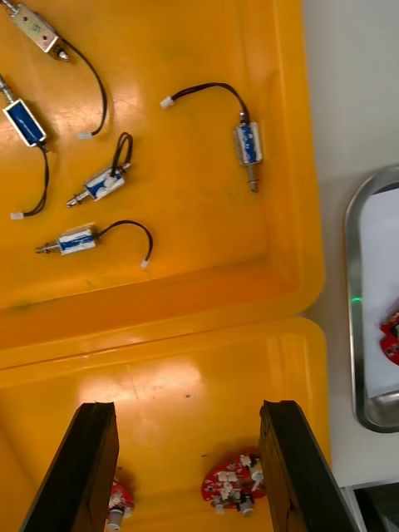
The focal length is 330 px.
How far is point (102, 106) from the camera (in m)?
0.239
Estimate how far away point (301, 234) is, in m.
0.208
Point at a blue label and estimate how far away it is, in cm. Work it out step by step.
Pixel: (18, 113)
Edge pixels: (19, 129), (32, 119)
Apparent size = √((32 − 19)² + (129 − 119)²) = 16 px
Physical size ≈ 1.2 cm
Depth = focal length × physical size / apparent size = 330 × 1.2 / 16 = 24.8 cm
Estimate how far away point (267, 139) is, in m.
0.232
